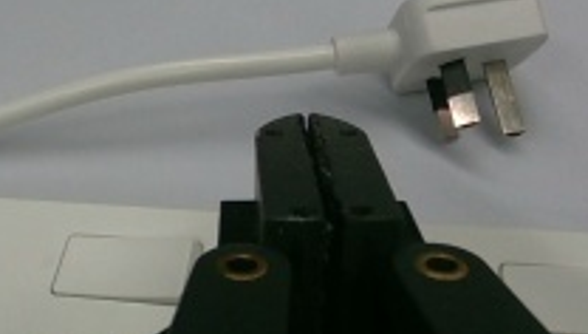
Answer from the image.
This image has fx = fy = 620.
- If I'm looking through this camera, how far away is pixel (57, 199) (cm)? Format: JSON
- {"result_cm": 16.5}
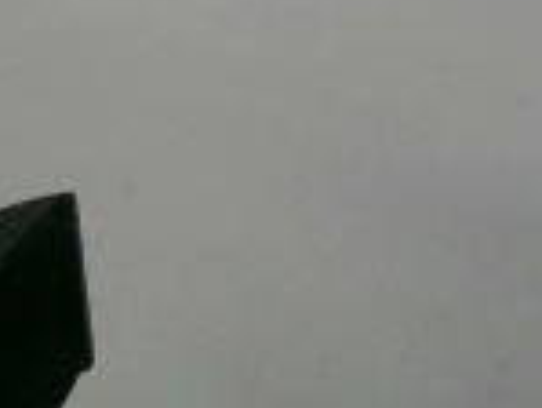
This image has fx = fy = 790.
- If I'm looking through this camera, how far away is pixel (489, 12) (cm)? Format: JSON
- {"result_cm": 22.8}
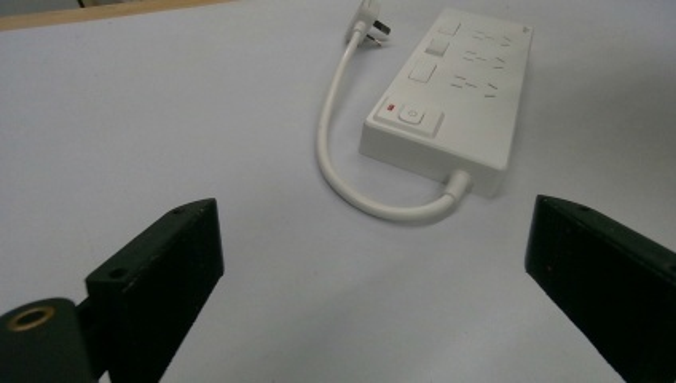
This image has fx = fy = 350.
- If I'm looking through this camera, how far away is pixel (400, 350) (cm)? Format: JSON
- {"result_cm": 14.5}
